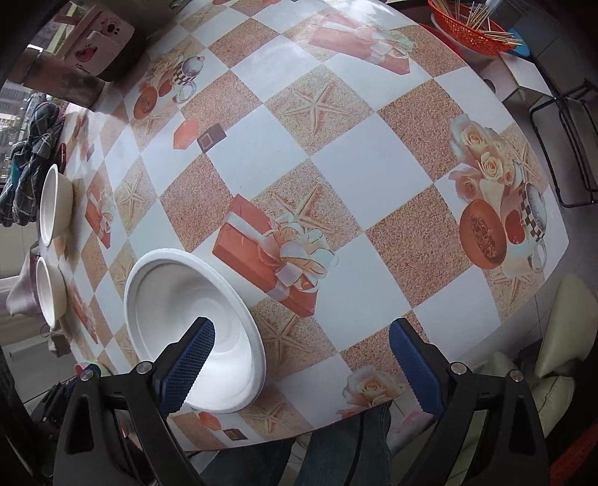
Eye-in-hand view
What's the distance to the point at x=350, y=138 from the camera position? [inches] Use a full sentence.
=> The range from the camera to the point at x=350, y=138 is 5.6 in.
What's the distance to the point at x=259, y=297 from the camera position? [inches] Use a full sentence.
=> The range from the camera to the point at x=259, y=297 is 6.5 in.
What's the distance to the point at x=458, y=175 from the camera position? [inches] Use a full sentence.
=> The range from the camera to the point at x=458, y=175 is 5.0 in.
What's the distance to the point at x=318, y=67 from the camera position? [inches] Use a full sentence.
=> The range from the camera to the point at x=318, y=67 is 5.5 in.
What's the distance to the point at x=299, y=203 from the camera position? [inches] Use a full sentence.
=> The range from the camera to the point at x=299, y=203 is 6.0 in.
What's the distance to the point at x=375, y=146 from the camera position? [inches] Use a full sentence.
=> The range from the camera to the point at x=375, y=146 is 5.5 in.
